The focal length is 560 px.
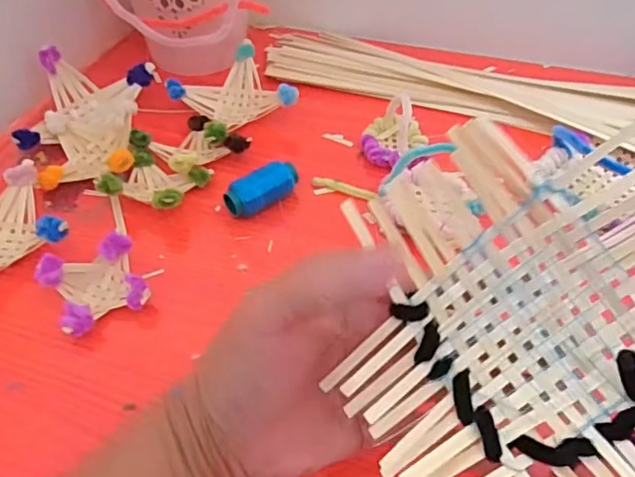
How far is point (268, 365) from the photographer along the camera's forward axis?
0.211 metres

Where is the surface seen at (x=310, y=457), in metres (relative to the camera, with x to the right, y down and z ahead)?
(-0.003, 0.092, 0.235)

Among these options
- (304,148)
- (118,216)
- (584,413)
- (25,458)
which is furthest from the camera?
(304,148)

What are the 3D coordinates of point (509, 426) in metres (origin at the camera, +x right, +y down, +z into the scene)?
(0.077, 0.075, 0.222)

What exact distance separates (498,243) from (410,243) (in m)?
0.037

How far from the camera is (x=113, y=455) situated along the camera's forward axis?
21.6 cm

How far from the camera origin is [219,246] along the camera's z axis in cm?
38.2

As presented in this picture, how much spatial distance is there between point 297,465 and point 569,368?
120mm

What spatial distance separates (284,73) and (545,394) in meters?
0.379

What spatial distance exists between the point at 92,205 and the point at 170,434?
241 millimetres

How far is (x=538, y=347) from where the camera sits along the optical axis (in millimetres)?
233

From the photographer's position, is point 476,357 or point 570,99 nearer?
point 476,357

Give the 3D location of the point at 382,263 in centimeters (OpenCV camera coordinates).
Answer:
(2.3, 0.9, 19.6)

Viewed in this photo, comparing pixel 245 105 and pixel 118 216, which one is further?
pixel 245 105

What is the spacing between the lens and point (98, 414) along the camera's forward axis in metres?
0.305

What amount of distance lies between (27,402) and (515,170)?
0.918 feet

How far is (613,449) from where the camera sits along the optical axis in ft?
0.685

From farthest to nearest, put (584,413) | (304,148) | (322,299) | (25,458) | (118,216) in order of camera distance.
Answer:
(304,148) → (118,216) → (25,458) → (584,413) → (322,299)

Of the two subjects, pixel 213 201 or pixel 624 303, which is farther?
pixel 213 201

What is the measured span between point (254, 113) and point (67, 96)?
0.509ft

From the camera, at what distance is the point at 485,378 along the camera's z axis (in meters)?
0.232

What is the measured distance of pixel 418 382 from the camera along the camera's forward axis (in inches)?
8.92

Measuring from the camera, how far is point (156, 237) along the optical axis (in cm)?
39.2
